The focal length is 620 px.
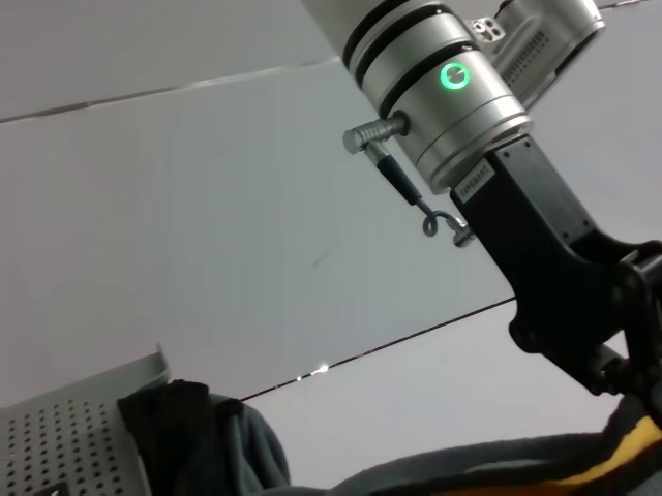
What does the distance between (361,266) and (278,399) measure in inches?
7.98

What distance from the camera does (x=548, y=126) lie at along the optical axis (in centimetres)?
82.1

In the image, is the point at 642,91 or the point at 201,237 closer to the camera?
the point at 201,237

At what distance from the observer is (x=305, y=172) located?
71.6 centimetres

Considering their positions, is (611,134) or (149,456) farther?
(611,134)

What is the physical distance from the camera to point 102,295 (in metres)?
0.681

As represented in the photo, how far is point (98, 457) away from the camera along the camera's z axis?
411mm

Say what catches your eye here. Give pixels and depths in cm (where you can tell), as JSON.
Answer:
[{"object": "towel", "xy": [486, 470]}, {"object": "perforated box wall", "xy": [62, 445], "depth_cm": 42.5}]

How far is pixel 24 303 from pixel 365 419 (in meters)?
0.408

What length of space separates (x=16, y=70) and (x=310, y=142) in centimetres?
29.5

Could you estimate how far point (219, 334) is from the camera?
75.9 centimetres

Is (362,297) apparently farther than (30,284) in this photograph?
Yes

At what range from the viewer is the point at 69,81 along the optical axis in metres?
0.587

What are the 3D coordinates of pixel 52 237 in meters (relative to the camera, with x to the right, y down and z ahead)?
(-0.288, -0.013, 0.637)

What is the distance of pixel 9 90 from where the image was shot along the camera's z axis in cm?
57.2

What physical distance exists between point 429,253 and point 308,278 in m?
0.173

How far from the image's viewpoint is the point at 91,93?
59.9 centimetres

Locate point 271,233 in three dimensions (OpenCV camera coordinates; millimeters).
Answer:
(-78, -20, 732)
